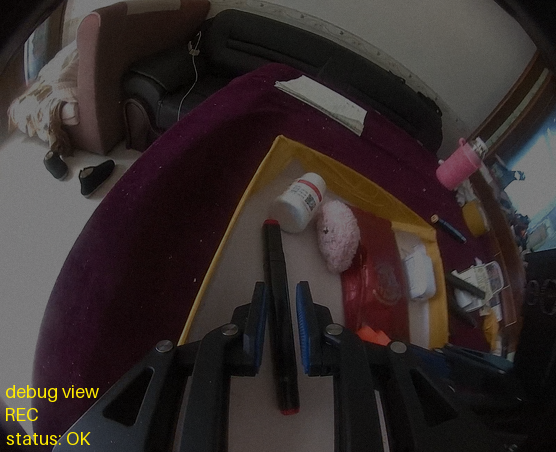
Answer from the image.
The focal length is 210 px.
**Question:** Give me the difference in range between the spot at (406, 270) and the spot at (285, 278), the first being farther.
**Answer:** around 1.7 inches

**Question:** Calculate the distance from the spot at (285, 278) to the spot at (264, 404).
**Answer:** around 3.6 inches

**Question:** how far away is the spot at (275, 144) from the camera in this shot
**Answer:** around 6.8 inches

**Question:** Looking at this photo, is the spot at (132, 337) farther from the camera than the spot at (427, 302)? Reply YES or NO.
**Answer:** NO

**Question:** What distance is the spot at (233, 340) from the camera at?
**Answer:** around 3.0 inches

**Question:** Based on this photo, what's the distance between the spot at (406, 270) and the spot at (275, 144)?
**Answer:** around 7.0 inches

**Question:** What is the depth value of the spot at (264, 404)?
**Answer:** around 4.3 inches

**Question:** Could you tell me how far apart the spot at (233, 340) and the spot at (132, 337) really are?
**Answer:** around 3.2 inches

